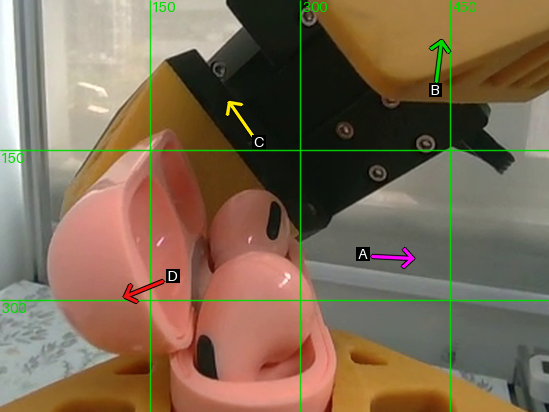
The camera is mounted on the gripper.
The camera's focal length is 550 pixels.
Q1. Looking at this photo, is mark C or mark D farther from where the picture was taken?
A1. Mark C.

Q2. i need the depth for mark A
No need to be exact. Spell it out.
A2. Eighty centimetres.

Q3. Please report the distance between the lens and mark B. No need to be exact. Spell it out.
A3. Six centimetres.

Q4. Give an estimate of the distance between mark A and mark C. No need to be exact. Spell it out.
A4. Sixty-nine centimetres.

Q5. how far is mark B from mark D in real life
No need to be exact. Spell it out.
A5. Five centimetres.

